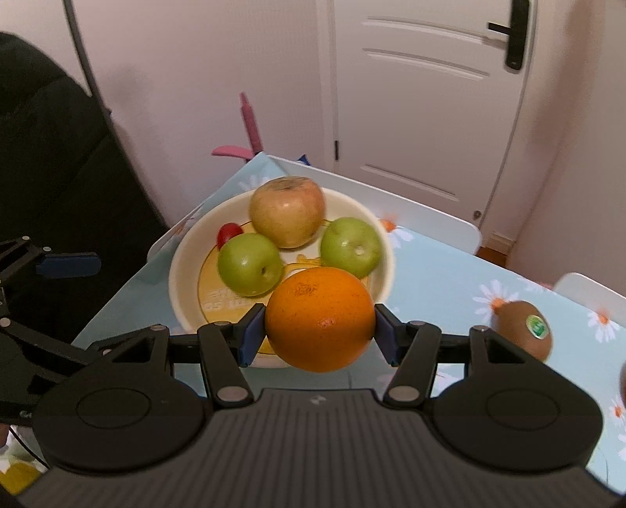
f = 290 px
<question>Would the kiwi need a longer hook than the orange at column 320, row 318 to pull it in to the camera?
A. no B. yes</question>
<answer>B</answer>
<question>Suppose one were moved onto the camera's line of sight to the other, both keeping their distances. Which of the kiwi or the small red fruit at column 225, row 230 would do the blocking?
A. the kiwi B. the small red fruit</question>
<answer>A</answer>
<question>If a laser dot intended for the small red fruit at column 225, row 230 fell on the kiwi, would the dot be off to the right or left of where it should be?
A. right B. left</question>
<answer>A</answer>
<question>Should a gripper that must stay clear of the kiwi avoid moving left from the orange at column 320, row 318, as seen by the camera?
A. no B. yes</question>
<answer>A</answer>
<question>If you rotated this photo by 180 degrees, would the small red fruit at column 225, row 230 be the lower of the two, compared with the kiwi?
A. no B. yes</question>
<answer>B</answer>
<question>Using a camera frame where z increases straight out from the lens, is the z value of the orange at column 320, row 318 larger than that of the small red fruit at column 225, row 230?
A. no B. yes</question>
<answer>A</answer>
